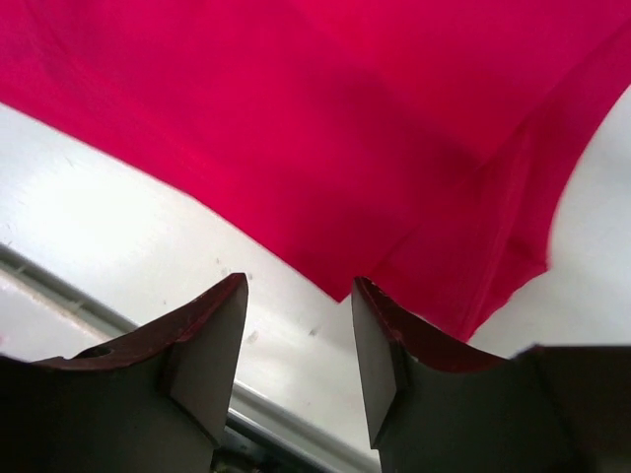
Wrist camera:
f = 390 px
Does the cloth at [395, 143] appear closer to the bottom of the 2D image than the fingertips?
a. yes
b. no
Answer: b. no
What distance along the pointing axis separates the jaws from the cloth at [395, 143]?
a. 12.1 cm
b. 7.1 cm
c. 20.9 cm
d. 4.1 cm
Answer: d. 4.1 cm
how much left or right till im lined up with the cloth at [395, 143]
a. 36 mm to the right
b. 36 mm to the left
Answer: a. 36 mm to the right
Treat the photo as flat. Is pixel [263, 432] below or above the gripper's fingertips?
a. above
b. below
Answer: b. below
